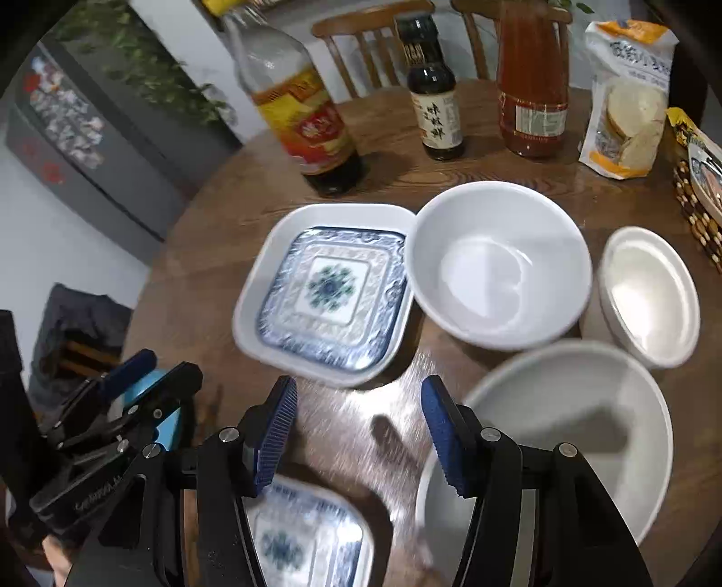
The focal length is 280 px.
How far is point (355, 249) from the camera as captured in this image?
23.2cm

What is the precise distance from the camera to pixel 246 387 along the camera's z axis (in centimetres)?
22.0

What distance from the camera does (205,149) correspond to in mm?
948

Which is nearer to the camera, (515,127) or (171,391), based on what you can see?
(171,391)

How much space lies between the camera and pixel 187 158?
869mm

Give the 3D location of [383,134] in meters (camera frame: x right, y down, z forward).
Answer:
(0.032, -0.221, 0.302)

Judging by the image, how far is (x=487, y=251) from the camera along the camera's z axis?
188mm

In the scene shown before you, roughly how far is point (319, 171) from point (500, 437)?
0.255 metres

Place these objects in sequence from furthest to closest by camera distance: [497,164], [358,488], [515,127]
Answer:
[497,164]
[515,127]
[358,488]

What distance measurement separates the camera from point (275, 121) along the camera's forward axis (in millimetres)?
188

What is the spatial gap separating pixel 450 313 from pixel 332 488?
0.144 m

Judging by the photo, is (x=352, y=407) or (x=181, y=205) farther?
(x=181, y=205)

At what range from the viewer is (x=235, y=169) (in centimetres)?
40.5

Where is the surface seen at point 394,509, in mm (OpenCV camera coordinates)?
(23, 130, 146)

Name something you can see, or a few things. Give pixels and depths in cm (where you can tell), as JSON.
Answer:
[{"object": "snack bag", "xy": [626, 99]}, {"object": "large white bowl", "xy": [583, 406], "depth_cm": 11.2}, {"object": "smaller white bowl", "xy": [650, 293]}]

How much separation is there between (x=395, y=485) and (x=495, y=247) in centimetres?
18.1

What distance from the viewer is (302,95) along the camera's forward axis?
170 mm

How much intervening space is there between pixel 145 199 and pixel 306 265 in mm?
1168
